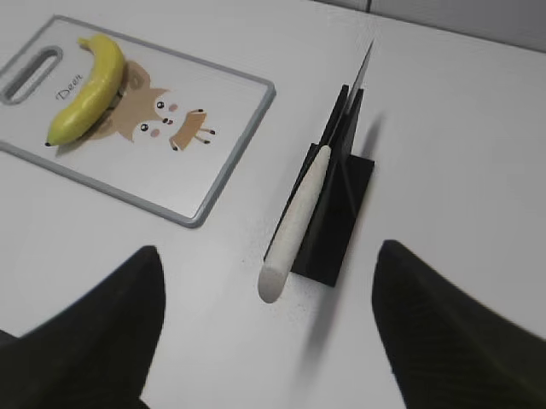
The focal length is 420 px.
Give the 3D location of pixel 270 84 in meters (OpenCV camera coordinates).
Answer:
(-0.006, -0.135, 0.544)

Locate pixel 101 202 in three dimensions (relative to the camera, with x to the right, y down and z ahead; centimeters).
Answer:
(-20.0, 1.6, 48.5)

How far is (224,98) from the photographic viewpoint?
1.773 ft

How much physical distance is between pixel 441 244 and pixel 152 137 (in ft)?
1.17

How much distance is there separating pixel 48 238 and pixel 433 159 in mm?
445

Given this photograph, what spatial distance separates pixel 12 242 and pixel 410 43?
1.809 ft

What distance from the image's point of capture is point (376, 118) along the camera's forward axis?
0.52m

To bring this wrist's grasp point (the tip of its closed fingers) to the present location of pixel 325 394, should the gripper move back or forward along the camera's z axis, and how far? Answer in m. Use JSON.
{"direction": "forward", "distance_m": 0.261}

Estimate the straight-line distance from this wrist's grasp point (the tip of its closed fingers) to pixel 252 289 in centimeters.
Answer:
31.9

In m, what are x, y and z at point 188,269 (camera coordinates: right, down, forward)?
(-0.090, 0.086, 0.443)

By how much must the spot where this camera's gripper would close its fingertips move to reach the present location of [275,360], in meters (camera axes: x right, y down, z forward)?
(0.003, 0.137, 0.276)

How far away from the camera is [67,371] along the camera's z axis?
0.07 m

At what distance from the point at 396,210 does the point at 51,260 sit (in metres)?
0.38

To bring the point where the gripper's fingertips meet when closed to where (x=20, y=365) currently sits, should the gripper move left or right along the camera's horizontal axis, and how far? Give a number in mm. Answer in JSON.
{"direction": "left", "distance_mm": 39}

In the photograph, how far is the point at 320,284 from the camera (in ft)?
1.41

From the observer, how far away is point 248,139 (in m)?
0.51

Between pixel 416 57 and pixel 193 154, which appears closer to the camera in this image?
pixel 193 154

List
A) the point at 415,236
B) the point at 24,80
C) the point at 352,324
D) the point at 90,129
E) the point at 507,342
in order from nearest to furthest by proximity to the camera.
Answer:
the point at 507,342, the point at 352,324, the point at 415,236, the point at 90,129, the point at 24,80

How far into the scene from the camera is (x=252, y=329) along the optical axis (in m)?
0.41

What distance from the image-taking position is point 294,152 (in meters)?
0.50

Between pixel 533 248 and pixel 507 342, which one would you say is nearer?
pixel 507 342

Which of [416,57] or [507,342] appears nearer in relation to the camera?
[507,342]

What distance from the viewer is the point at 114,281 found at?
9.5 centimetres

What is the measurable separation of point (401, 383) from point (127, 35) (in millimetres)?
615

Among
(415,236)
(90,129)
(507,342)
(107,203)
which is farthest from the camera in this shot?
(90,129)

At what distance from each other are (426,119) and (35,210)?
18.67 inches

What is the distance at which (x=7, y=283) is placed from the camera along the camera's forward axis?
446 mm
